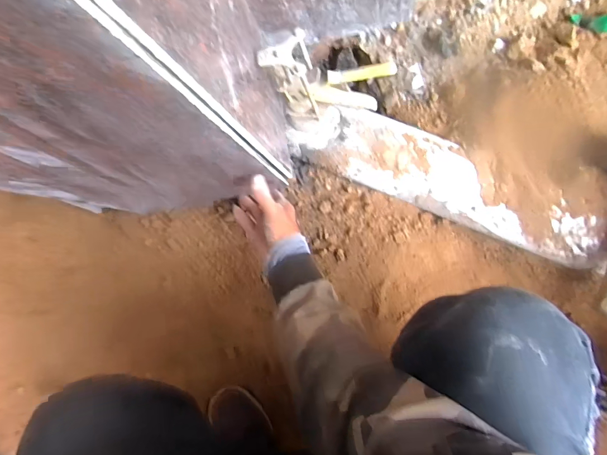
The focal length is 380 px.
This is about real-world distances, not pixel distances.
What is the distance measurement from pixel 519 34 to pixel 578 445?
652 millimetres

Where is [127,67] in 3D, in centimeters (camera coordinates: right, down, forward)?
(-10.4, -9.4, 22.6)

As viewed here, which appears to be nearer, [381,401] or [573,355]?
[573,355]

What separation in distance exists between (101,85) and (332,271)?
524 mm

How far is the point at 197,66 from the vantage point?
0.922 feet

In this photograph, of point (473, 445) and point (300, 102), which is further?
point (300, 102)

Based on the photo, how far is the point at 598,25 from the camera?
2.074ft

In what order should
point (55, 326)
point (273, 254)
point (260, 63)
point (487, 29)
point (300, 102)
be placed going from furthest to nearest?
point (55, 326), point (487, 29), point (300, 102), point (273, 254), point (260, 63)

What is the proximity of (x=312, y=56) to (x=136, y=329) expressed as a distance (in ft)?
2.216

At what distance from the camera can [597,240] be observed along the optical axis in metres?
0.589

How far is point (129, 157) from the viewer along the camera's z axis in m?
0.379

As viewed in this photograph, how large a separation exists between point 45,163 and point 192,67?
19.8cm

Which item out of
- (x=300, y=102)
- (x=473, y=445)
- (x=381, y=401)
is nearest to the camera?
(x=473, y=445)

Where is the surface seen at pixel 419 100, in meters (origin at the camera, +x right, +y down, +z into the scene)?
(0.218, -0.237, 0.692)

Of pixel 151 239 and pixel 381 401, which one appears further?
pixel 151 239

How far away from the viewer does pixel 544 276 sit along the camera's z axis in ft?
2.079

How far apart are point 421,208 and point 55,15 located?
1.886ft

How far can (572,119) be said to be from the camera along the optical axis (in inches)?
24.04

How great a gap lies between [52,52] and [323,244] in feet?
1.789

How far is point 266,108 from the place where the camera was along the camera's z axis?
512 millimetres

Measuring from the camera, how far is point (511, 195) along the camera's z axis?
0.605m

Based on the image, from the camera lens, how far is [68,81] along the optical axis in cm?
23.2

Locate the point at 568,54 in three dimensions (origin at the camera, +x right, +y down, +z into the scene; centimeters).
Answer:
(45.2, -29.4, 61.9)
